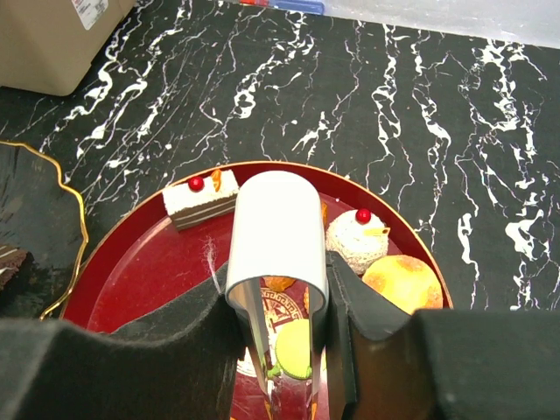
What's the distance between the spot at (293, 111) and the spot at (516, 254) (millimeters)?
270 mm

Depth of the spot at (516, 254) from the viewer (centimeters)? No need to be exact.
33 cm

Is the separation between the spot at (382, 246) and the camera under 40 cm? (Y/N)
Y

